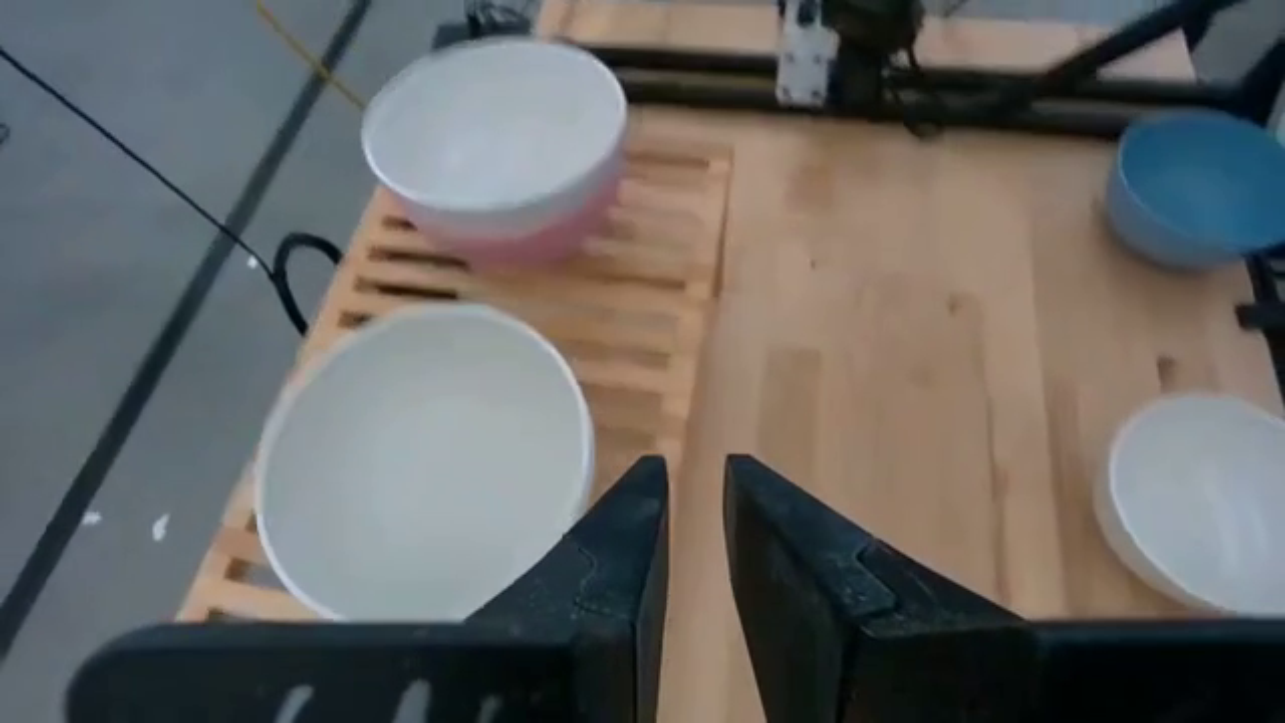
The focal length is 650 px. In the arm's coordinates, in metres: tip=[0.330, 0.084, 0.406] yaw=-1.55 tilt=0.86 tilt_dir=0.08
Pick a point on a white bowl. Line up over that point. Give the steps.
White bowl: pixel (426, 460)
Spot straight below the gripper: (706, 673)
Error right in the picture ≈ -0.142 m
Error up in the picture ≈ 0.088 m
Picture right, in the arm's axes = (cos(yaw), sin(yaw)) = (cos(-1.55), sin(-1.55)) = (0.021, -1.000)
Picture up, in the arm's axes = (-sin(yaw), cos(yaw)) = (1.000, 0.021)
Move = error right * picture right + error up * picture up = -0.142 * (0.021, -1.000) + 0.088 * (1.000, 0.021) = (0.085, 0.144) m
Goal = tip + move = (0.330, 0.084) + (0.085, 0.144) = (0.415, 0.228) m
Distance to move = sqrt(0.085^2 + 0.144^2) = 0.167 m
Lined up before moving (within 0.02 m)? 0.167 >= 0.02, so no
